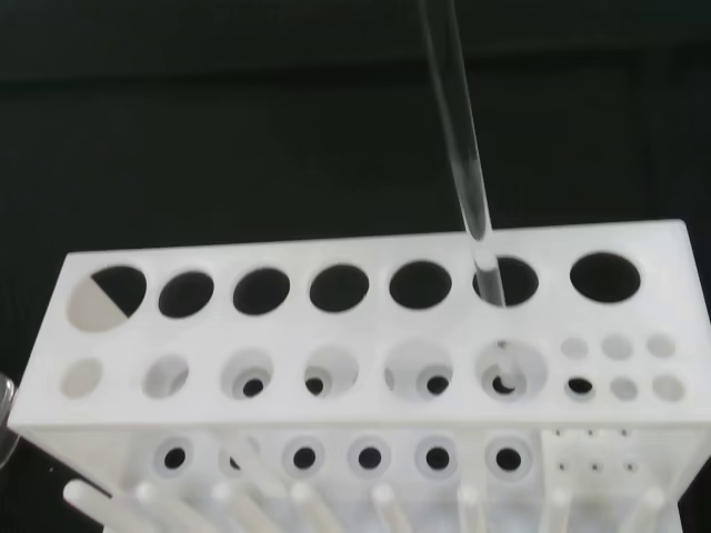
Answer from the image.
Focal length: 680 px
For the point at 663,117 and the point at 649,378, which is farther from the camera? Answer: the point at 663,117
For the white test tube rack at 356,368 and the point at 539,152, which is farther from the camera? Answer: the point at 539,152
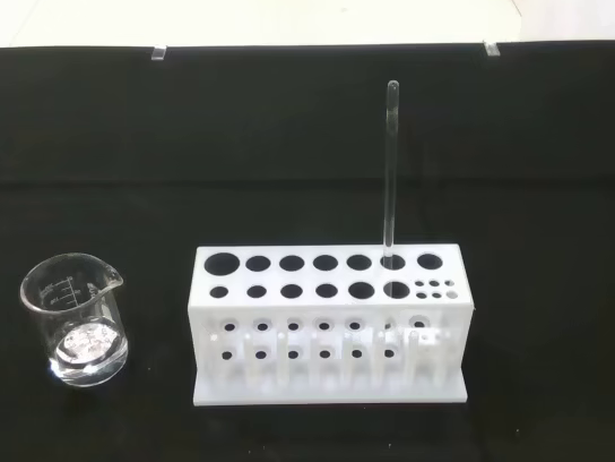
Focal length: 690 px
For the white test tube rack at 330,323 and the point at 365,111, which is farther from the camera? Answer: the point at 365,111
